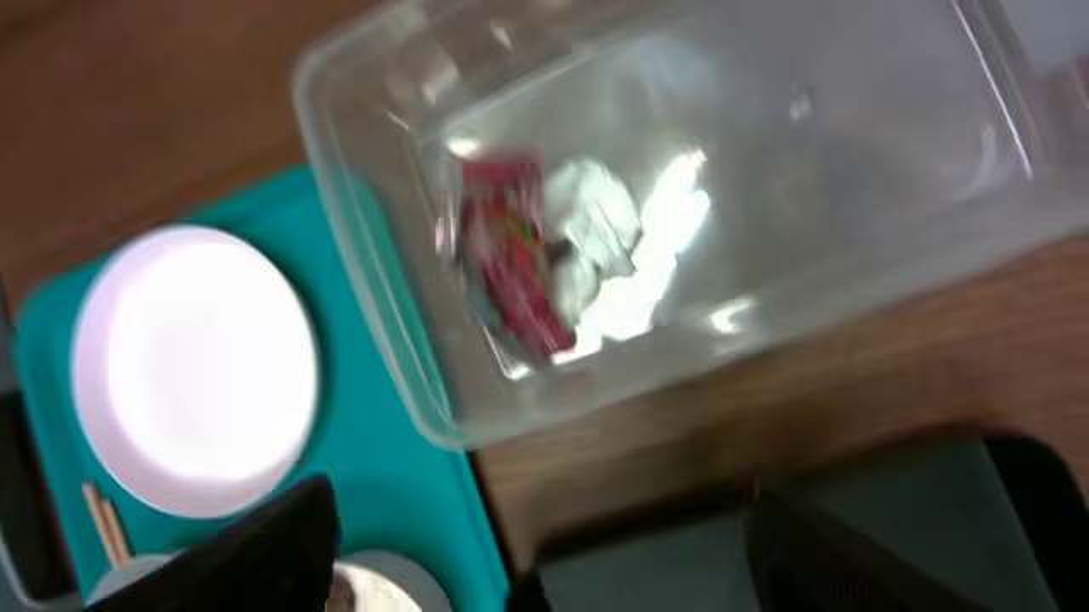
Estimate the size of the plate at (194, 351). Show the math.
Real size ≈ 18.6 cm
Edges: (193, 226), (193, 517)
Size in the image = 517 − 226 = 291 px
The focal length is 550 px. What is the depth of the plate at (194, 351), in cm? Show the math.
Depth = focal length × real size ÷ size in the image = 550 × 18.6 ÷ 291 = 35.2 cm
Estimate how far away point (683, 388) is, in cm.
31.0
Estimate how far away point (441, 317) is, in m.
0.337
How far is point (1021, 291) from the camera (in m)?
0.274
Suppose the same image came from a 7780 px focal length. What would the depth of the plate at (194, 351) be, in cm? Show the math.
Depth = focal length × real size ÷ size in the image = 7780 × 18.6 ÷ 291 = 497.3 cm
